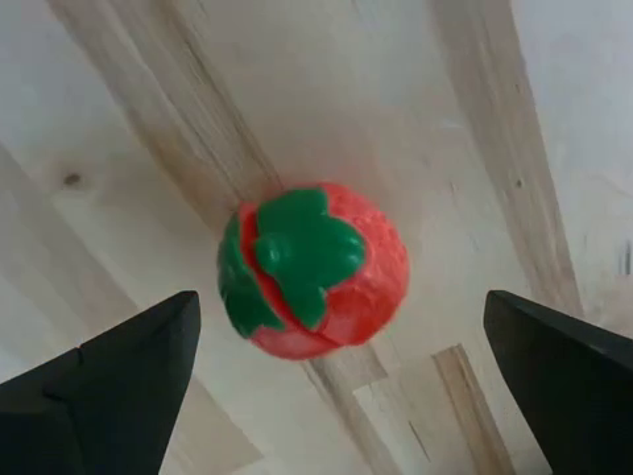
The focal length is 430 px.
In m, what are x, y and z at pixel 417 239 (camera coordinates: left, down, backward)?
(-0.031, 0.001, -0.132)

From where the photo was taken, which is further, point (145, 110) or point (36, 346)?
point (36, 346)

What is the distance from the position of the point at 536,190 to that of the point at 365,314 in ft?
0.235

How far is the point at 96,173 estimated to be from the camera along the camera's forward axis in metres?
0.113

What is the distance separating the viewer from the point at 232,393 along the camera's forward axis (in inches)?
5.89

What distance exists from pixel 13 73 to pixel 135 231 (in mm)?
47

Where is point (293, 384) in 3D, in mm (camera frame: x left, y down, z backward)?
(8, 52, -151)

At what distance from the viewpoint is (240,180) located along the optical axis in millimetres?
118

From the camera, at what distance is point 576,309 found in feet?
0.497

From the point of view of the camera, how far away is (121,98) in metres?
0.106

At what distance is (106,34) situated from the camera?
9.9 cm

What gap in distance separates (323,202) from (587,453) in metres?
0.070

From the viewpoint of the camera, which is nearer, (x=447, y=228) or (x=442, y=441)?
(x=447, y=228)

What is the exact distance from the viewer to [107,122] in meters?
0.107

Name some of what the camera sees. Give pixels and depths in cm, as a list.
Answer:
- red strawberry [313, 271]: 9.2 cm
- table [580, 158]: 12.7 cm

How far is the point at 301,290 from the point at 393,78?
6.0cm

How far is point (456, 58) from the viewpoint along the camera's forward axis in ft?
0.364
